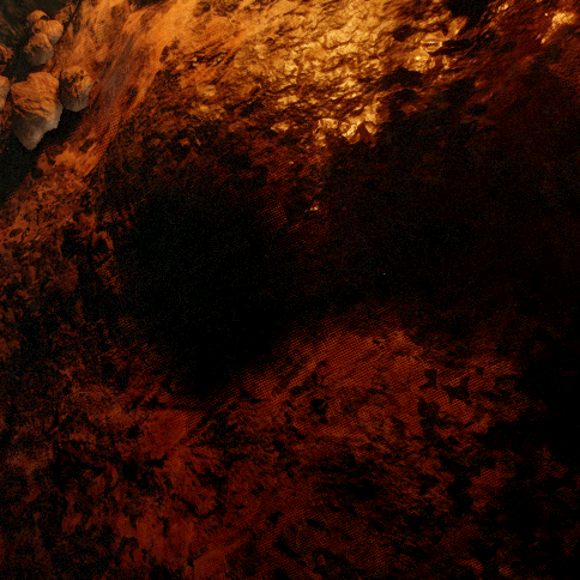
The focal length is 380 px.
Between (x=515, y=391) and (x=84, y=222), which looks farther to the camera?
(x=84, y=222)

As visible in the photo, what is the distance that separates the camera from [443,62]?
4.25ft

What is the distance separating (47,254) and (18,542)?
135 cm

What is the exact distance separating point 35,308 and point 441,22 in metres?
2.11

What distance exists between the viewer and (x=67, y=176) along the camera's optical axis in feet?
7.01

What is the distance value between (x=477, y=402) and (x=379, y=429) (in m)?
0.25

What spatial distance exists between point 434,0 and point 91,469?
2.14m

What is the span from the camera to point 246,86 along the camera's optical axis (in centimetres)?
148

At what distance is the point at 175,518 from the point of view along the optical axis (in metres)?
1.25

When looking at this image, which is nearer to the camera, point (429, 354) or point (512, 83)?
point (429, 354)

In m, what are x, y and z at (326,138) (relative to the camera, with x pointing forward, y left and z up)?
(1.30, -0.11, 0.49)

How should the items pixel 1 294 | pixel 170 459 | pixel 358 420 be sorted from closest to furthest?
pixel 358 420, pixel 170 459, pixel 1 294

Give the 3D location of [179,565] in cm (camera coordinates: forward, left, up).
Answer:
(117, 36, -90)

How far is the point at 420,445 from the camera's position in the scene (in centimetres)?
101

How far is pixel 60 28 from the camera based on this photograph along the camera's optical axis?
2.51m

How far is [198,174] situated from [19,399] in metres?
1.36

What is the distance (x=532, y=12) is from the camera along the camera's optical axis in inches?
48.1

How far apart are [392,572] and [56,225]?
7.02 ft

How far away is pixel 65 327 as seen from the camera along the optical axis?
5.74 feet

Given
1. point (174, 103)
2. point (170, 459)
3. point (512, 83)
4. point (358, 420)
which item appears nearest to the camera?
point (358, 420)

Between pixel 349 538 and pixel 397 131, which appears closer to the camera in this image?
pixel 349 538

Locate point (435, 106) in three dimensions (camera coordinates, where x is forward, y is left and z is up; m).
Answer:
(1.24, -0.43, 0.55)

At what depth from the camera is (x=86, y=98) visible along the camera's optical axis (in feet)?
7.22
